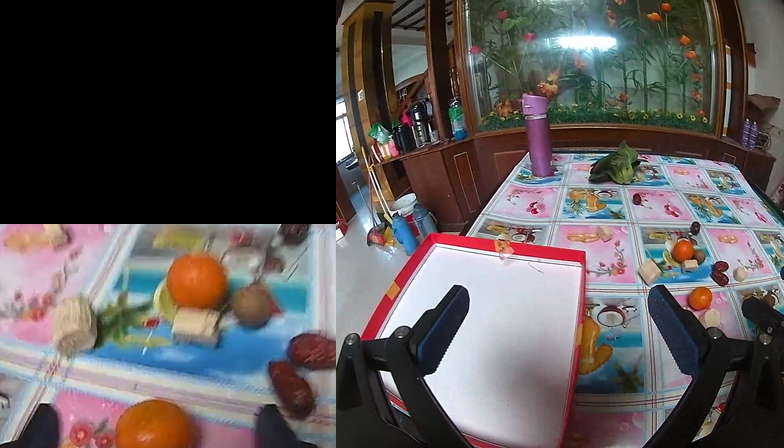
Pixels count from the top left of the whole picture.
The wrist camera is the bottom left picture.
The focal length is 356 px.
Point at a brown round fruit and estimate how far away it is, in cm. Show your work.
Pixel: (251, 304)
Edges: (242, 287), (264, 325)
Span in pixels = √((264 − 242)² + (325 − 287)²) = 44 px
Real span ≈ 2.3 cm
Distance from the camera = focal length × real span / span in pixels = 356 × 2.3 / 44 = 18.6 cm
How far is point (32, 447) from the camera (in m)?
0.09
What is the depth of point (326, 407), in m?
0.15
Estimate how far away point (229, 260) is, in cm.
22.6
